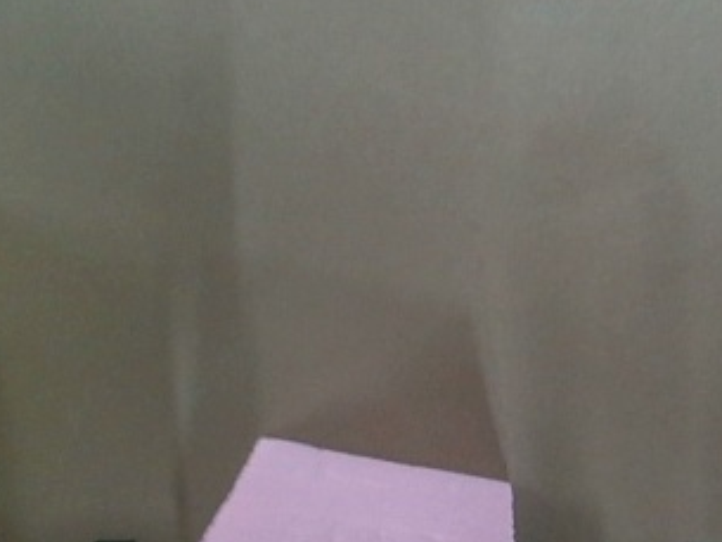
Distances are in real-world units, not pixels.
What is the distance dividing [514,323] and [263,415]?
6.4cm

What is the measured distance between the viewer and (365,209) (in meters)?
0.209

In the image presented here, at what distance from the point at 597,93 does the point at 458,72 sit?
0.031 m

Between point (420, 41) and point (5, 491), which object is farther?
point (5, 491)

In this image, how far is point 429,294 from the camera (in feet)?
0.695

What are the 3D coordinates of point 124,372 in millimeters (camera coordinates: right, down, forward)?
(-55, 24, 226)

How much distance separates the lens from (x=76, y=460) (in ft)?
0.765

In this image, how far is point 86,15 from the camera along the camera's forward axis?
20.8 cm

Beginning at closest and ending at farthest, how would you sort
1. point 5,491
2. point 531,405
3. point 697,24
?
point 697,24, point 531,405, point 5,491

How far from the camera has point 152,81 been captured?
8.26 inches

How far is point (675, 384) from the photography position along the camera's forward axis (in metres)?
0.208

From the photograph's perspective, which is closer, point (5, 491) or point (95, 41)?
point (95, 41)

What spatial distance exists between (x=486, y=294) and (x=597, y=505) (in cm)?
5.9

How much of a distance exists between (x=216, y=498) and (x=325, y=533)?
0.059m

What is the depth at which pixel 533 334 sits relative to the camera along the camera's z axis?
8.28 inches

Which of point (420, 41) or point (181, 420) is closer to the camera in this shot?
point (420, 41)

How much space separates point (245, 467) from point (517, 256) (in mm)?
83

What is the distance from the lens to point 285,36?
203mm

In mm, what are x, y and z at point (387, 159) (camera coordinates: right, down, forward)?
(6, -25, 206)

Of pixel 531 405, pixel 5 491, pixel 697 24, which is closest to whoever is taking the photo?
pixel 697 24

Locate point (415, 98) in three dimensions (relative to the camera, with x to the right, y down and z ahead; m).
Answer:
(0.012, -0.038, 0.202)

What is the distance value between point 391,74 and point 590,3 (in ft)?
0.151

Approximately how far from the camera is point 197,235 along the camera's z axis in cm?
21.6
